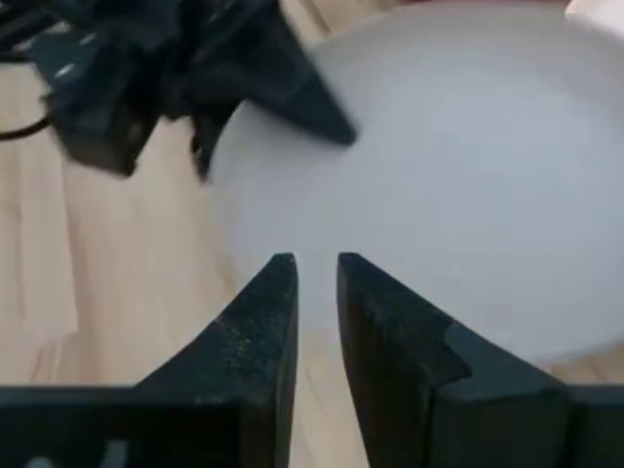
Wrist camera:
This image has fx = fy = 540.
Query: Would you say the pale plate at (544, 109) is left or right of the gripper?
Result: right
Query: What depth does the camera see the pale plate at (544, 109) at?
Result: 247 mm
